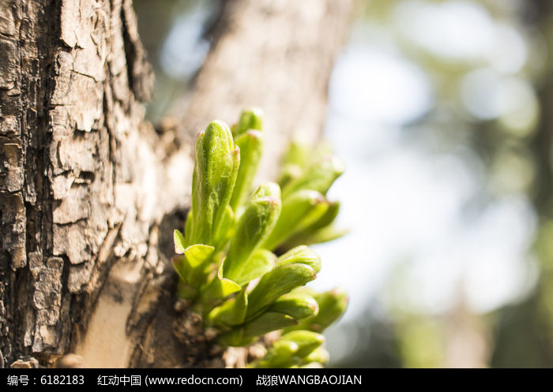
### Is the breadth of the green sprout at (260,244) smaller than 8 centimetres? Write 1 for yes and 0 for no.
1

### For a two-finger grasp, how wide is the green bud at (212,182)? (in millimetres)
9 millimetres

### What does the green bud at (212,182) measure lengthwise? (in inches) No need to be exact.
1 inch

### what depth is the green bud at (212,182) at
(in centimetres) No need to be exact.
13 centimetres

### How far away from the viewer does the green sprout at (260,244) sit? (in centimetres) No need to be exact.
14 centimetres

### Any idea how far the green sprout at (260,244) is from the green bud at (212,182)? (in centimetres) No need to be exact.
2 centimetres

